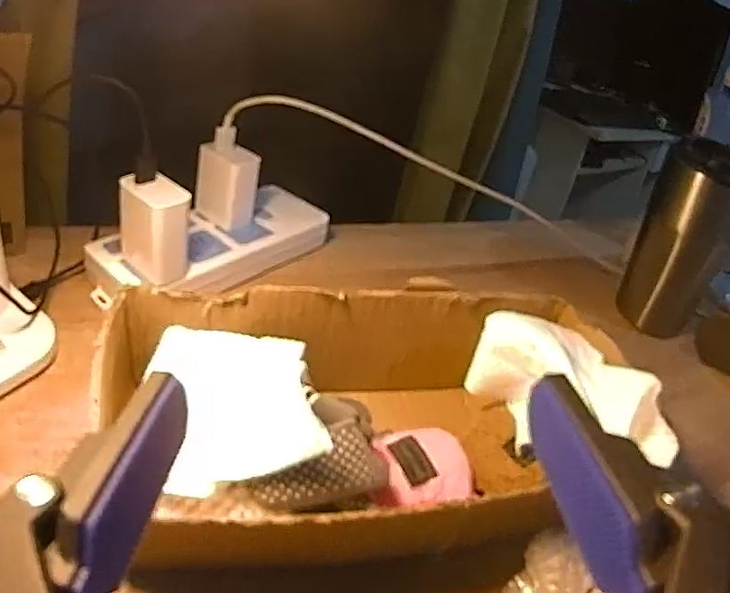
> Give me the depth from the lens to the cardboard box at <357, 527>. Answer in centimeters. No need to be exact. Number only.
19
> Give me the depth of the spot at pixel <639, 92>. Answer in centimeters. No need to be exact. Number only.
153
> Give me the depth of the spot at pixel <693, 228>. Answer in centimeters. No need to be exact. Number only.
38
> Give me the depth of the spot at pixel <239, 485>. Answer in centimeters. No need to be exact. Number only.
19
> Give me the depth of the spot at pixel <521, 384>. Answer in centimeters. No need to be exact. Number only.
28
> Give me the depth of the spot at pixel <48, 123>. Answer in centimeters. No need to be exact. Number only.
39
